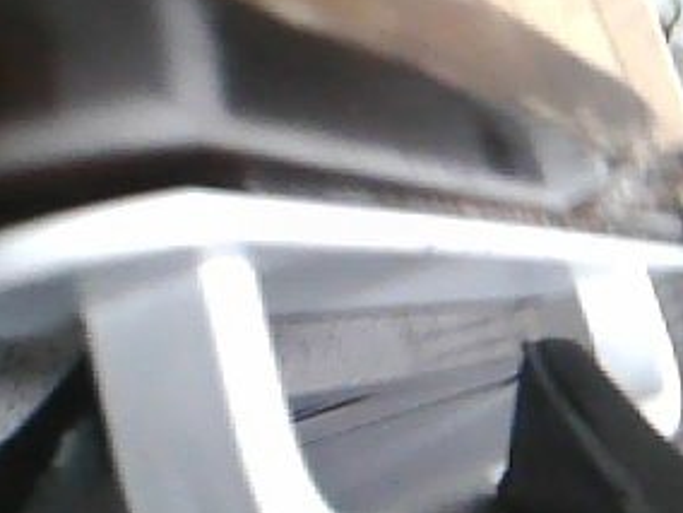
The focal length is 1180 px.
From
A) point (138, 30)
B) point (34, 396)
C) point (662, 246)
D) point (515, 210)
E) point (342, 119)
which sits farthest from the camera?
point (34, 396)

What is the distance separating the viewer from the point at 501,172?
12.9 cm

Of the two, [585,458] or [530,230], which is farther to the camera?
[530,230]

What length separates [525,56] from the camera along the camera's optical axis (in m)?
0.100

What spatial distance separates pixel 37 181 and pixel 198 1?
35mm

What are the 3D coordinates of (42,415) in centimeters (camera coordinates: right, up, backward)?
(-2.4, -1.2, -9.7)

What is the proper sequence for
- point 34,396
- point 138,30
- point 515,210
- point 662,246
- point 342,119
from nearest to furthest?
point 138,30
point 342,119
point 515,210
point 662,246
point 34,396

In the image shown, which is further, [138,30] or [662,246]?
[662,246]

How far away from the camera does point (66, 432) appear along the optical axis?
0.308ft

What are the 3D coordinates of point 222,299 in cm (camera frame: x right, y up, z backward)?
(-1.0, -0.3, -9.9)

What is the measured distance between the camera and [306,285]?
5.03 inches

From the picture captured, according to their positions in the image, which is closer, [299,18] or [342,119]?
[299,18]

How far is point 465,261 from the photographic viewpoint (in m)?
0.142

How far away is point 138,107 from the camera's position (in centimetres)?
8.1

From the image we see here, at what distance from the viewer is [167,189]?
0.100 metres

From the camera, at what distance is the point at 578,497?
0.314 ft

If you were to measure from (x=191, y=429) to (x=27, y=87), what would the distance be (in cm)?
3.5

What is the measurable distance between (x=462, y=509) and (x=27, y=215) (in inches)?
2.01

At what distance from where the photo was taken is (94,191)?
99mm

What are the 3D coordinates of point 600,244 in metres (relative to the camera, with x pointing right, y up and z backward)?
(0.041, 0.002, -0.189)

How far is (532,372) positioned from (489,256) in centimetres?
3.6
